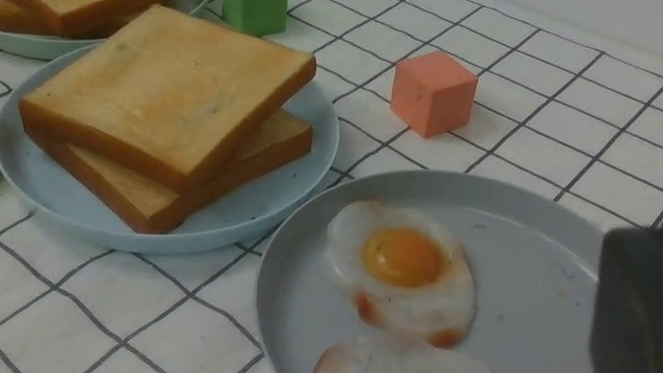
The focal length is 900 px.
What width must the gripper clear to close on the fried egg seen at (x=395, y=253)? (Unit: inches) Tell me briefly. The fried egg seen at (x=395, y=253): about 2.9 in.
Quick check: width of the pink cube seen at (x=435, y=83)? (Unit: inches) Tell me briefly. Approximately 1.9 in.
